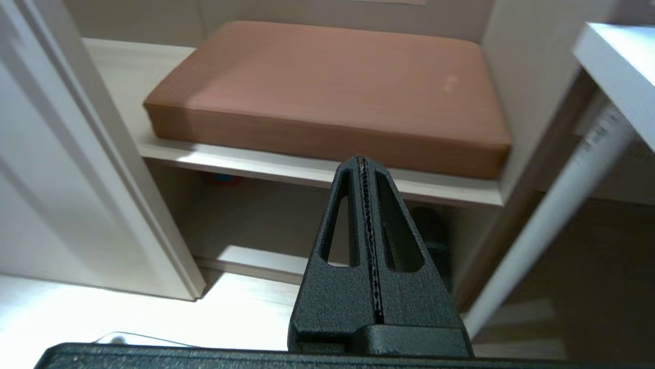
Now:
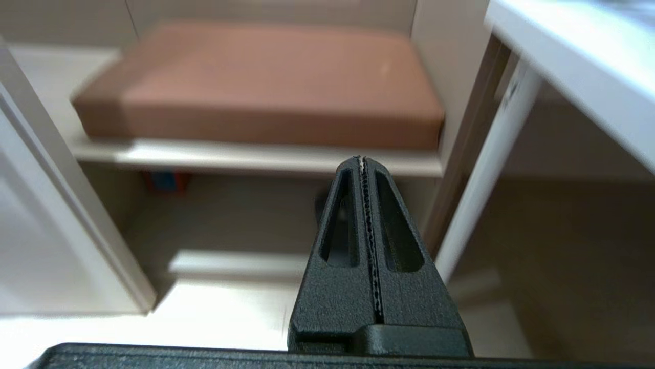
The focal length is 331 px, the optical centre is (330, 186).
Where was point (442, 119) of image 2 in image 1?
[508, 144]
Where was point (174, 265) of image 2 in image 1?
[223, 259]
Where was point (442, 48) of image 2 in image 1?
[516, 66]
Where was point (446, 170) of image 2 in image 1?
[508, 201]
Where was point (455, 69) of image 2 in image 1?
[529, 95]
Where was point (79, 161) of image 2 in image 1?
[146, 160]
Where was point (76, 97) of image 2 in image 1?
[146, 98]
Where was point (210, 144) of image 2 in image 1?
[265, 153]
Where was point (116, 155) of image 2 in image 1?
[179, 157]
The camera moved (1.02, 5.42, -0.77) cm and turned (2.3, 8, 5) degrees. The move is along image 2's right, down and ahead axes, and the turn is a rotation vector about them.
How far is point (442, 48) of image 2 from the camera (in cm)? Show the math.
Same point in image 1: (516, 66)
Lens distortion: small
Without the rotation = (516, 66) rotated by (-2.3, -8, -5) degrees = (448, 75)
Disparity in y = 75 - 48 = 27 px
Pixels from centre = 75 - 186 = -111 px
Depth = (focal length * move down - pixels from centre * move ahead) / disparity = (331 * 5.42 - (-111) * (-0.77)) / 27 = (1794.02 - 85.47) / 27 = 1708.55 / 27 = 63.3 cm
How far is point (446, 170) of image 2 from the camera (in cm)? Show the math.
Same point in image 1: (508, 201)
Lens distortion: small
Without the rotation = (508, 201) rotated by (-2.3, -8, -5) degrees = (454, 200)
Disparity in y = 200 - 170 = 30 px
Pixels from centre = 200 - 186 = 14 px
Depth = (focal length * move down - pixels from centre * move ahead) / disparity = (331 * 5.42 - 14 * (-0.77)) / 30 = (1794.02 - (-10.78)) / 30 = 1804.8 / 30 = 60.2 cm
